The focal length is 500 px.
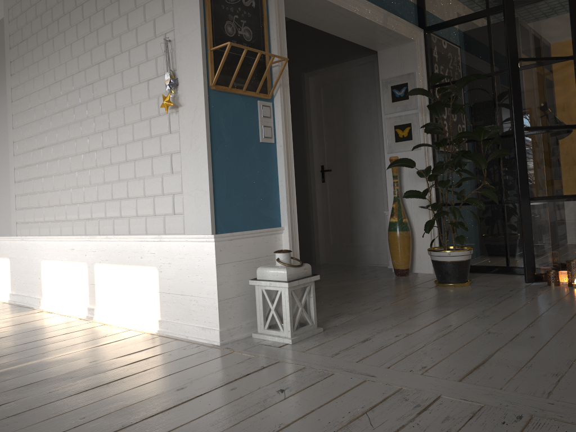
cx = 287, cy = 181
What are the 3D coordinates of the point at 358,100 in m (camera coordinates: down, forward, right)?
(-0.93, 5.65, 0.79)

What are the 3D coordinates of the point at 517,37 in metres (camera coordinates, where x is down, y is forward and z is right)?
(-1.15, 3.96, 1.82)

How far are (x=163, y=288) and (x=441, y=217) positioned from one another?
2.86 m

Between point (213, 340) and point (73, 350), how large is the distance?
792mm

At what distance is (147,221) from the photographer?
3092 mm

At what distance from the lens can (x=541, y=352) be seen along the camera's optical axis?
225 centimetres

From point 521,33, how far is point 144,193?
314cm

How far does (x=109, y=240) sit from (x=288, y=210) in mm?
1270

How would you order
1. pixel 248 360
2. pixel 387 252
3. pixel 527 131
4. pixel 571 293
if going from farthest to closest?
pixel 387 252
pixel 527 131
pixel 571 293
pixel 248 360

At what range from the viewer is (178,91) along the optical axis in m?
2.89

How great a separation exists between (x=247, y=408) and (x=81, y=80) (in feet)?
9.00

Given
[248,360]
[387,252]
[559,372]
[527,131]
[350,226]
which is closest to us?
[559,372]

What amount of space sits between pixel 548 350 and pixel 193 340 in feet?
5.93

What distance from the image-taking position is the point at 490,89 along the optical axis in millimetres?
4482

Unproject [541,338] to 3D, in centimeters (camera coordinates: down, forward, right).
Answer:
(77, 245, 125)

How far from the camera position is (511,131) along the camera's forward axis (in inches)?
172

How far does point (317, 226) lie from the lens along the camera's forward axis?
593 cm

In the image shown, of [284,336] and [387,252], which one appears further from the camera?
[387,252]

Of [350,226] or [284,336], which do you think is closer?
[284,336]

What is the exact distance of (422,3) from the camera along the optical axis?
192 inches

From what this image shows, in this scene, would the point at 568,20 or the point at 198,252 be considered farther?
the point at 568,20

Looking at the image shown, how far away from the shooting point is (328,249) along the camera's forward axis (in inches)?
233

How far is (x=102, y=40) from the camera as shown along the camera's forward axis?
11.2 ft
